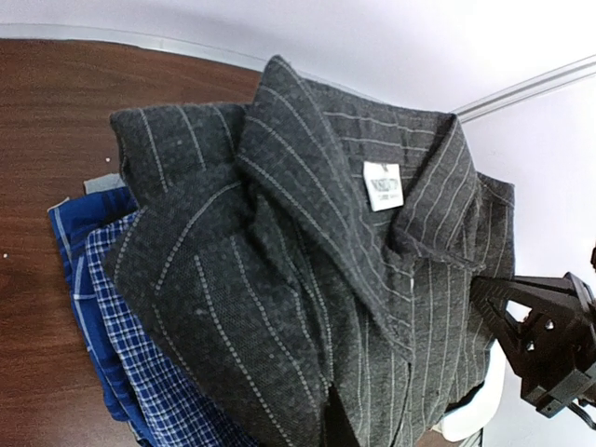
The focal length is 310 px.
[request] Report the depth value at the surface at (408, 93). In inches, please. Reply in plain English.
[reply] In this image, the depth of the surface at (408, 93) is roughly 20.6 in.
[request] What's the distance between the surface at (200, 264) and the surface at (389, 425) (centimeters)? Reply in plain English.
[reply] The actual distance between the surface at (200, 264) and the surface at (389, 425) is close to 11.6 cm.
